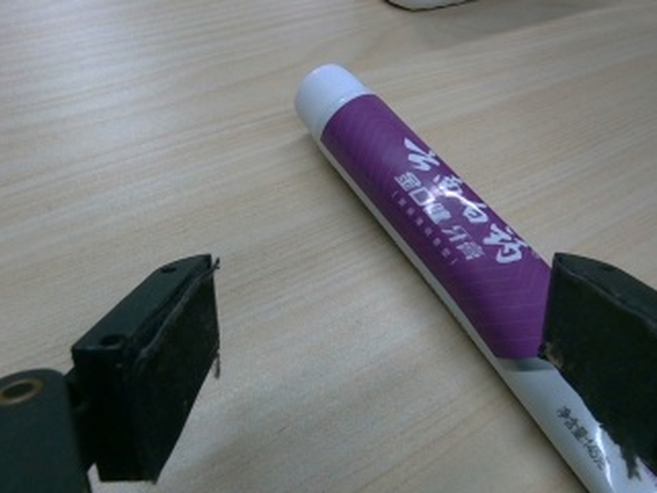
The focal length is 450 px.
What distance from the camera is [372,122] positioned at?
0.159 m

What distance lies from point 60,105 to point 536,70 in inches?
9.25

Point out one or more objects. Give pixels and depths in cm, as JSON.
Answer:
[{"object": "tube", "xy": [432, 210], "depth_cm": 14.2}]

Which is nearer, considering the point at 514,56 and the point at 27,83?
the point at 27,83

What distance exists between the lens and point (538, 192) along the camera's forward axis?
0.604 ft

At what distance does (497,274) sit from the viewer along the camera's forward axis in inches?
5.13

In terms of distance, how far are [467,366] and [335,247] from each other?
0.059 meters

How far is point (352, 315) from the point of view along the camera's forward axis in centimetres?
14.4

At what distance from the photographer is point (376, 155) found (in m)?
0.154

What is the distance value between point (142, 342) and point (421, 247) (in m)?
0.097

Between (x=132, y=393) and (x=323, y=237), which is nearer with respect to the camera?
(x=132, y=393)

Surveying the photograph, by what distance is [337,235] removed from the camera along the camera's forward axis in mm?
162

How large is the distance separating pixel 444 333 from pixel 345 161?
2.74 inches

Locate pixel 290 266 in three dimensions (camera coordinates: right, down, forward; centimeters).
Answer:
(-1.3, 0.7, 15.3)

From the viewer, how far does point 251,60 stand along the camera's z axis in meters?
0.221

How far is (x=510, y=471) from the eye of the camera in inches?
4.71

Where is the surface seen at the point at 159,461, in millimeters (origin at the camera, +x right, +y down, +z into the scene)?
(-26, 33, 70)

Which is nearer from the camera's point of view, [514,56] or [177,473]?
[177,473]
